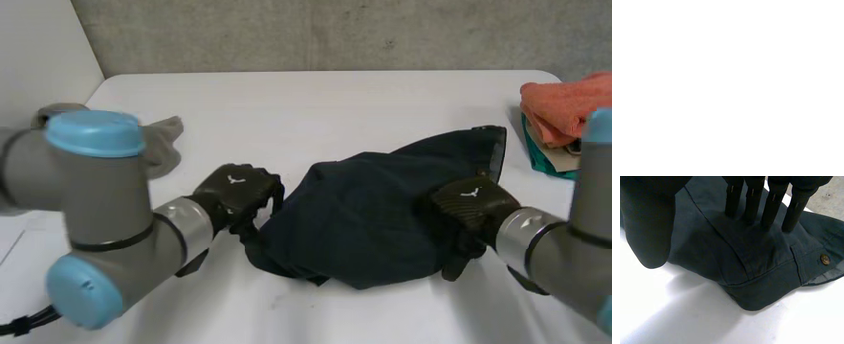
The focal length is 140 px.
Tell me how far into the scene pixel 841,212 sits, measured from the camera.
It's about 52.6 centimetres away.
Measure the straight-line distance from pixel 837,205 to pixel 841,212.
My estimate is 3.0 centimetres.
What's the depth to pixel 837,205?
Depth: 52.5 centimetres.
